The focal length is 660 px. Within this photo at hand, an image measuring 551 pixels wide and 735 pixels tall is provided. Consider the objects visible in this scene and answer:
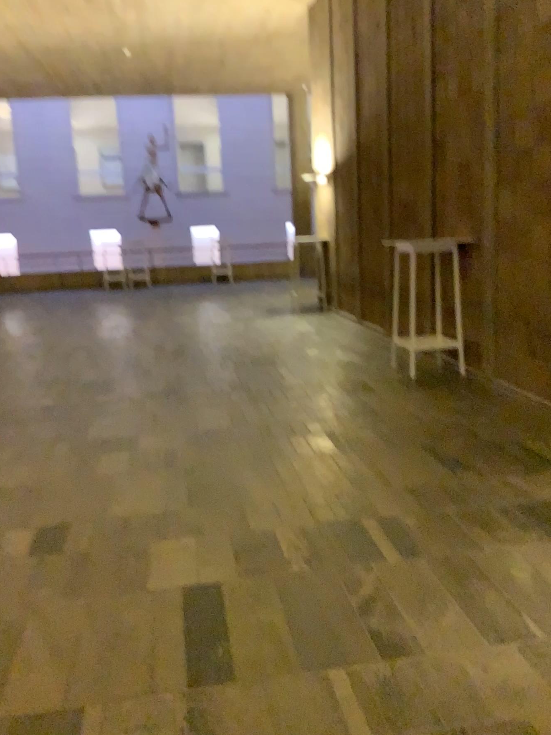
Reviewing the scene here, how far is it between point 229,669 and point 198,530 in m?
1.05

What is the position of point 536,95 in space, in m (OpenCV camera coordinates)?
(1.82, -1.89, 4.60)

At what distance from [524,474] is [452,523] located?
773 millimetres

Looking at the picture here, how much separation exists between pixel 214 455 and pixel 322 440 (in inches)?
28.4

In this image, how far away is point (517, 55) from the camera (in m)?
4.66

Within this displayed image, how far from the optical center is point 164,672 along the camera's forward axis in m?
2.13

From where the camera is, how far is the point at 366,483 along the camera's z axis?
360cm

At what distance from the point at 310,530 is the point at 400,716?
123 cm

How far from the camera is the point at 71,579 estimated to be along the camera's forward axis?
273 cm

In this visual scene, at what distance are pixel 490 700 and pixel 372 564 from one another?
86cm

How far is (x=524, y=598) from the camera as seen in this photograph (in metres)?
2.46

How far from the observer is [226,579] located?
105 inches

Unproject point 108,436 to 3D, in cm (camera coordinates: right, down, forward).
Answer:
(-114, 48, 457)

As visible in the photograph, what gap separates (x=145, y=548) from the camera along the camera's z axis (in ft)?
9.74

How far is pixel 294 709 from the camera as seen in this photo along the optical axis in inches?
76.4

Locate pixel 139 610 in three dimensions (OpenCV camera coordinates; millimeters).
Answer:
(-503, 901, 2481)

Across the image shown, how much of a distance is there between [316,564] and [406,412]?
229cm

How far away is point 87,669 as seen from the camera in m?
2.16
